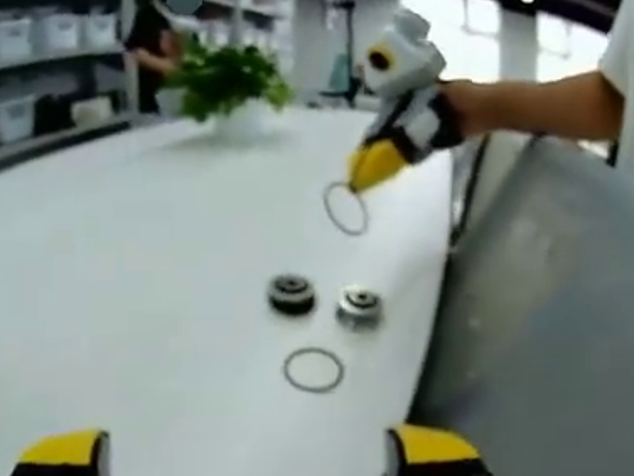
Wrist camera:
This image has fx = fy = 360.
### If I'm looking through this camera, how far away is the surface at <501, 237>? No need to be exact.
The camera is 35 cm from the surface at <501, 237>.

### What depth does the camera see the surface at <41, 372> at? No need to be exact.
Depth: 21 cm.

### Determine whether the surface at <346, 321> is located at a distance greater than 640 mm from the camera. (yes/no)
No

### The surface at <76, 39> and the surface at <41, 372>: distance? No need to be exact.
Close to 242 cm.

